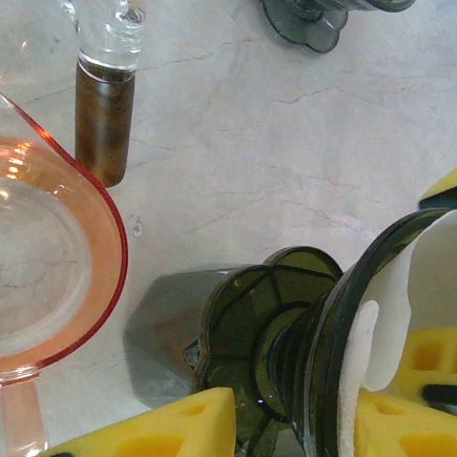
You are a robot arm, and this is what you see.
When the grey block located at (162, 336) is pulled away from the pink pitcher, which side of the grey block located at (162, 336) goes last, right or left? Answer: Left.
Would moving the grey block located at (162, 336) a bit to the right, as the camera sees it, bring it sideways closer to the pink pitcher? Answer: No.
